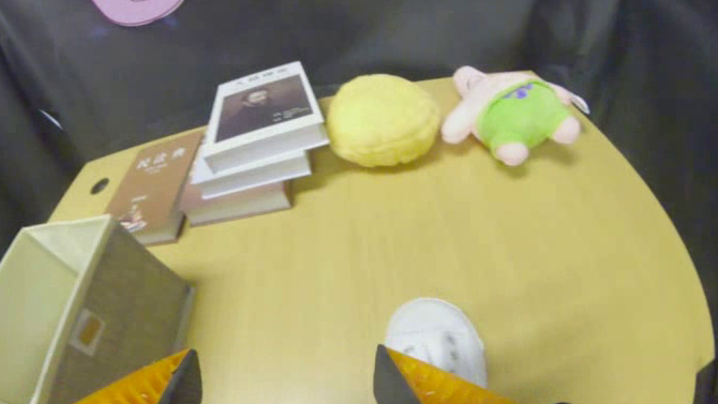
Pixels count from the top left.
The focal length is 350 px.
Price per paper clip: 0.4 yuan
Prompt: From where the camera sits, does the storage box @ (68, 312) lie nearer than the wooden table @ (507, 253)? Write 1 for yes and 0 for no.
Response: 1

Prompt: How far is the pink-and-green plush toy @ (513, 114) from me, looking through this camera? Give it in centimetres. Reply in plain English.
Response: The pink-and-green plush toy @ (513, 114) lies at roughly 45 cm from the camera.

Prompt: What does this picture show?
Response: A wooden table in front of black fabric holds some books, an open box, a round yellow plush object, a pink and green plush toy and a small white object, with orange gripper fingers at the bottom edge.

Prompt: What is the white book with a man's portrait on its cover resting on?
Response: Other books

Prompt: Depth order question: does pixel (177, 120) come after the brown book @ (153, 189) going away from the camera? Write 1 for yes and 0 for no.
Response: 1

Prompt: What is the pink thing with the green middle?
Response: It is a plush toy.

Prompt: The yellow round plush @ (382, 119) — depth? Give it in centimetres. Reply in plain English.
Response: The camera sees the yellow round plush @ (382, 119) at a depth of 47 cm.

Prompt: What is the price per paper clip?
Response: 0.4 yuan

